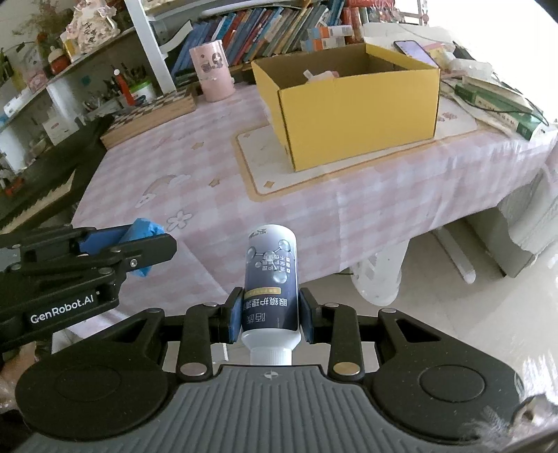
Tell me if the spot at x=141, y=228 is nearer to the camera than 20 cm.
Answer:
yes
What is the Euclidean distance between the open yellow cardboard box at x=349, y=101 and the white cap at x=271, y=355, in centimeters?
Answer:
28.3
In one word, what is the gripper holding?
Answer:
Bottle
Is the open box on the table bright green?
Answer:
No, it is yellow.
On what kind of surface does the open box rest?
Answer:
It rests on a table covered with a patterned cloth.
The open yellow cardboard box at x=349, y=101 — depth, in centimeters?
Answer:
27.2
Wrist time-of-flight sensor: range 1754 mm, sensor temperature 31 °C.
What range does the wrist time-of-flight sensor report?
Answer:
1754 mm
